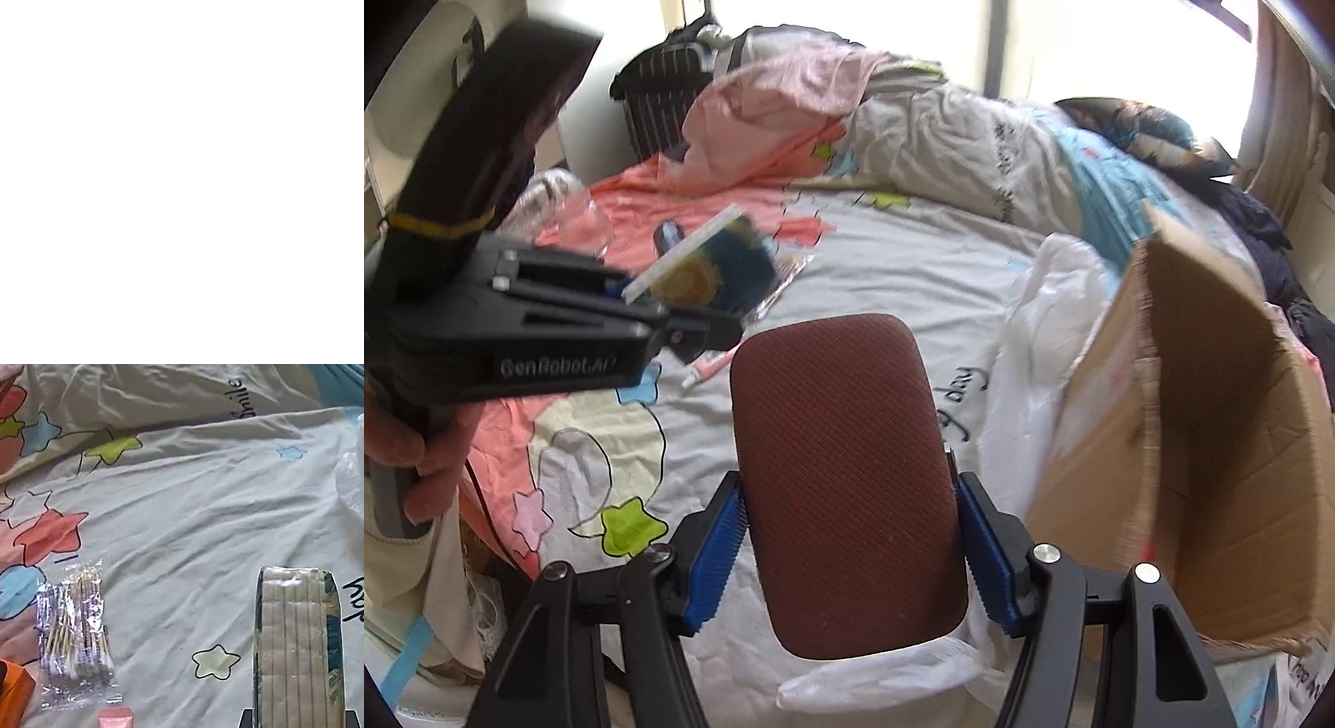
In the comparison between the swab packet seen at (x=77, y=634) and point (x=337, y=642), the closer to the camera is point (x=337, y=642).
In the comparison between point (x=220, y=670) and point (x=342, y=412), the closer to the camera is point (x=220, y=670).
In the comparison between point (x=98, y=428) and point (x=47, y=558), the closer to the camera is point (x=47, y=558).
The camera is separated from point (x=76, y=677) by two hundred seventy-four millimetres.
